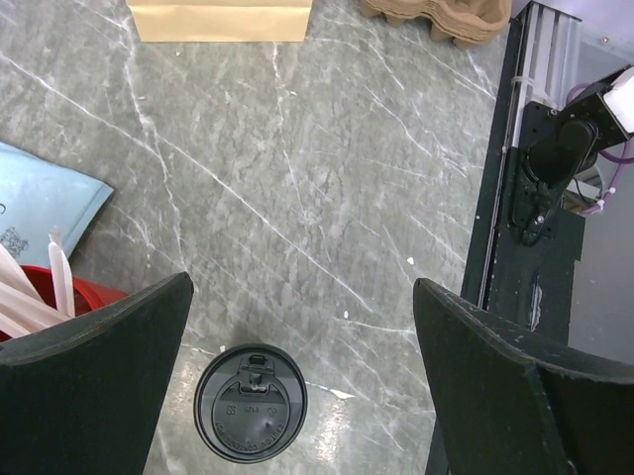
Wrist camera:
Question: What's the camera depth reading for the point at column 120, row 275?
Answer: I'd estimate 41.6 cm.

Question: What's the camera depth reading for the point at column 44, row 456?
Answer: I'd estimate 7.4 cm.

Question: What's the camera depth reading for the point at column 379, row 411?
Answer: I'd estimate 43.2 cm.

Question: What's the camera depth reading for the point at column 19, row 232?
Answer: I'd estimate 39.4 cm.

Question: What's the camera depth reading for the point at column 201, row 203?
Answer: I'd estimate 45.0 cm.

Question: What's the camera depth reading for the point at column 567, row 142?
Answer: I'd estimate 44.2 cm.

